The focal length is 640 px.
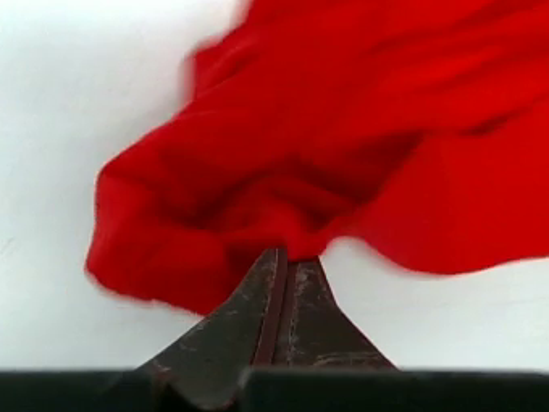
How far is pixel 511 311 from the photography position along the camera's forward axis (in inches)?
11.84

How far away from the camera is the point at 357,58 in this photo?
229 mm

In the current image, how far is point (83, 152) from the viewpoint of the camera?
0.252 meters

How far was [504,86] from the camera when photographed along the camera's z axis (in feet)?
0.775

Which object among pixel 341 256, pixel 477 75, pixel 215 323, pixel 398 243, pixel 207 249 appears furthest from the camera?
pixel 341 256

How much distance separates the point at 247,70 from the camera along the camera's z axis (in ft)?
0.743

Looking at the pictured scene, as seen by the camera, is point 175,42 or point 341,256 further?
point 341,256

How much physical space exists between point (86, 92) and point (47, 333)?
0.111 m

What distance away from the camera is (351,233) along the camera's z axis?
25.0cm

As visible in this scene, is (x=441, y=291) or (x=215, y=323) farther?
(x=441, y=291)

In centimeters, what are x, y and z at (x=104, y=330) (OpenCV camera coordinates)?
(-7.5, 5.5, 28.6)

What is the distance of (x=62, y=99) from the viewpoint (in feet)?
0.795

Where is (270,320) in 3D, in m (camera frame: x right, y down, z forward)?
(-0.001, 0.018, 0.101)

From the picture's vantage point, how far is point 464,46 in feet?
0.761

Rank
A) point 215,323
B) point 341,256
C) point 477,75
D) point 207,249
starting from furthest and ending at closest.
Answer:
point 341,256
point 477,75
point 207,249
point 215,323

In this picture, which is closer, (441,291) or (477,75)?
(477,75)

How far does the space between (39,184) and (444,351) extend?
20.0 cm

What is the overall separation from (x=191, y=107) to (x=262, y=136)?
28 mm

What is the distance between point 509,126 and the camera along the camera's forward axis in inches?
9.45

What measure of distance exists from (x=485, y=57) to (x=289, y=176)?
8.6 cm

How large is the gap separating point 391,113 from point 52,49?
0.415ft

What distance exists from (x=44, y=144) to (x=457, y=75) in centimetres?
16.0

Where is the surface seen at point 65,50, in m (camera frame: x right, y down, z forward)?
(-0.076, -0.057, 0.235)
